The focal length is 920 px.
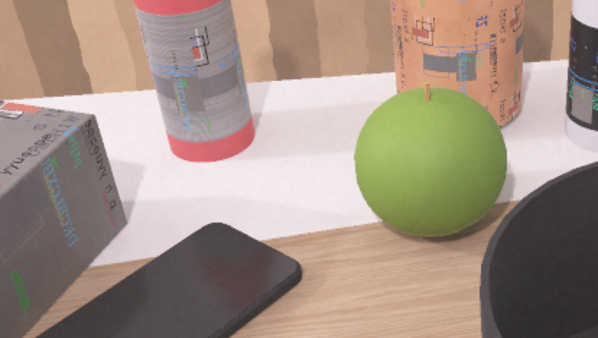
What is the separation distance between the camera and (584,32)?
1.654ft

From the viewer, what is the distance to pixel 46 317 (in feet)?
1.569

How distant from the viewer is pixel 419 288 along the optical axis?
459 mm

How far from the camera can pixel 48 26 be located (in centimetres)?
85.8

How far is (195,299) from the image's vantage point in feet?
1.514

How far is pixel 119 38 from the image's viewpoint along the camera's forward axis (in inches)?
33.89

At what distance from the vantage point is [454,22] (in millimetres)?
520

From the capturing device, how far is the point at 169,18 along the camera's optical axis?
52.6cm

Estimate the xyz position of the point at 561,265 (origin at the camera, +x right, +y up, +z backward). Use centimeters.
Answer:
(11.2, -4.1, -38.4)
